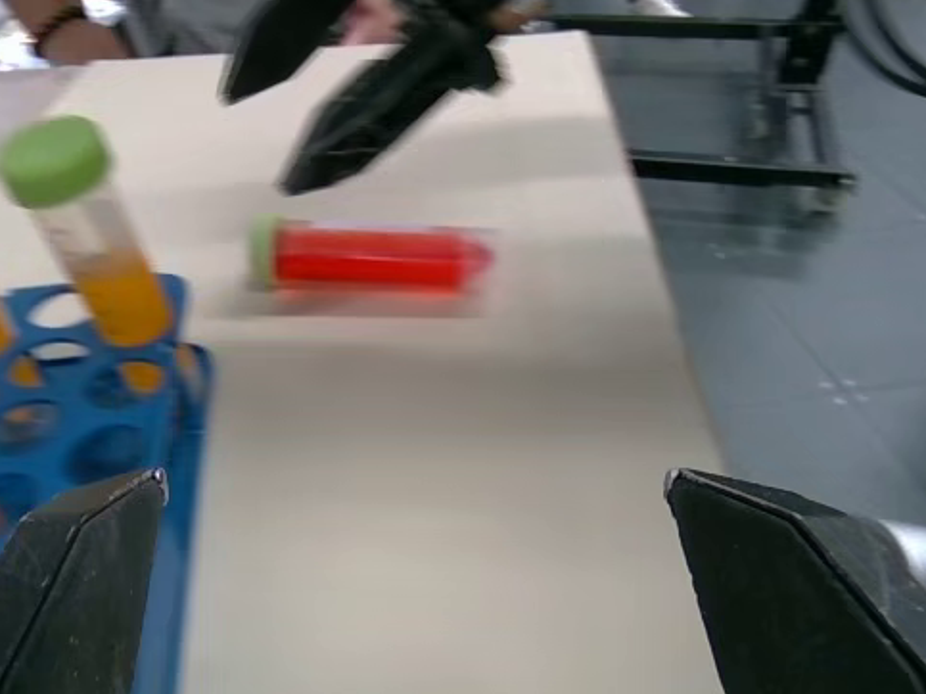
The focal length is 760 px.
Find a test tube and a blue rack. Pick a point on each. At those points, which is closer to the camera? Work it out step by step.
Test tube: at (56, 161), depth ≈ 22.3 cm
Blue rack: at (73, 430), depth ≈ 24.5 cm
Depths: 22.3 < 24.5
Closer: test tube
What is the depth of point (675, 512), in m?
0.099
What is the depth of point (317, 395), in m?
0.315
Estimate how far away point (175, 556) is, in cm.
24.4
